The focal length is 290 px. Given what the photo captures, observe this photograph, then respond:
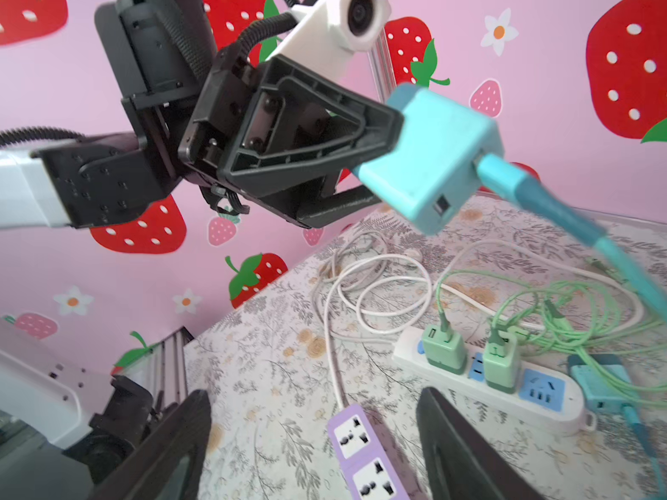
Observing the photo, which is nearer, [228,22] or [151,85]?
[151,85]

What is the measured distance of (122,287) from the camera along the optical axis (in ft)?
1.919

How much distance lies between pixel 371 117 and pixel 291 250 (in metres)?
0.670

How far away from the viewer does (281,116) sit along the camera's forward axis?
0.126 meters

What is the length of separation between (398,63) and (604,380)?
26.77 inches

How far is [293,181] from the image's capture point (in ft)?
0.405

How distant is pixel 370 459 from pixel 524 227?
447 millimetres

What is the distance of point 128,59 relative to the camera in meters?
0.149

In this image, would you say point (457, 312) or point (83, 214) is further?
point (457, 312)

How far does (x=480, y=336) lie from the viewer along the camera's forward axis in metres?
0.406

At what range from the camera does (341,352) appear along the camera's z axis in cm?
46.4

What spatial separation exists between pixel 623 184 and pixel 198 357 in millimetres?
802

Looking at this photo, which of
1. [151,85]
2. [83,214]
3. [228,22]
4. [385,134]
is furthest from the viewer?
[228,22]

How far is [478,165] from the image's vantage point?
0.293ft

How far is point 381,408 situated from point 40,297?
0.658m

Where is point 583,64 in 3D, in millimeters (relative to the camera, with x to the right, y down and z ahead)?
(365, -255, 441)

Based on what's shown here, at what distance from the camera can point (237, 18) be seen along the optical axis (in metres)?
0.545

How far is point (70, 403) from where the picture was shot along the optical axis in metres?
0.275

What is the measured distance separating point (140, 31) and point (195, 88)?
3.5 centimetres

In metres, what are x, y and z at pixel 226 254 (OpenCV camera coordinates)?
(-0.262, 0.009, 0.676)

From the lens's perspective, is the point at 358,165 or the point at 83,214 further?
the point at 83,214

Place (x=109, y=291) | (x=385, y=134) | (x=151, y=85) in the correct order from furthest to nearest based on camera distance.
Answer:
(x=109, y=291) → (x=151, y=85) → (x=385, y=134)

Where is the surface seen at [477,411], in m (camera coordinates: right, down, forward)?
(0.162, 0.171, 0.340)
